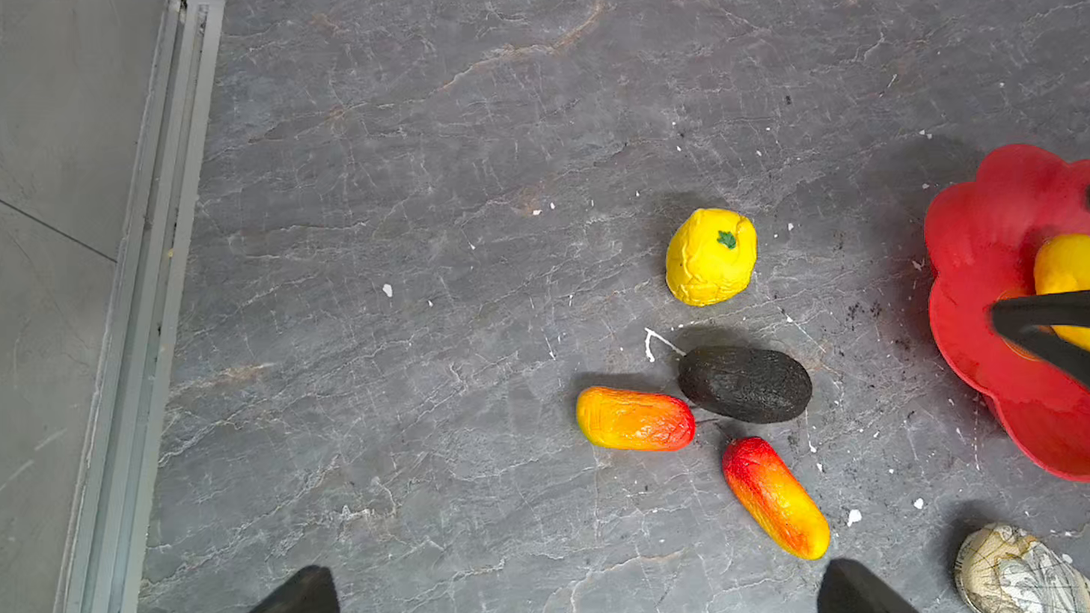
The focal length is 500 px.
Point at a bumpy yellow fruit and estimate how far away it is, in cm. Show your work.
Location: (713, 242)
Edges: (666, 257), (755, 257)
Size in pixels = 755 - 666 = 89 px
True size ≈ 6.2 cm
Depth = focal length × true size / size in pixels = 500 × 6.2 / 89 = 34.8 cm
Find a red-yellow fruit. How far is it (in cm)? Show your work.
Location: (763, 483)
Edges: (753, 517), (798, 482)
Size in pixels = √((798 - 753)² + (517 - 482)²) = 57 px
True size ≈ 3.7 cm
Depth = focal length × true size / size in pixels = 500 × 3.7 / 57 = 32.5 cm
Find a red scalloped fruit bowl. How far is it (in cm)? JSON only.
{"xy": [993, 217], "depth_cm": 42.8}
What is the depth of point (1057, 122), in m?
0.48
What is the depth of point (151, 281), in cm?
39.7
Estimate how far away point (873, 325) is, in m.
0.41
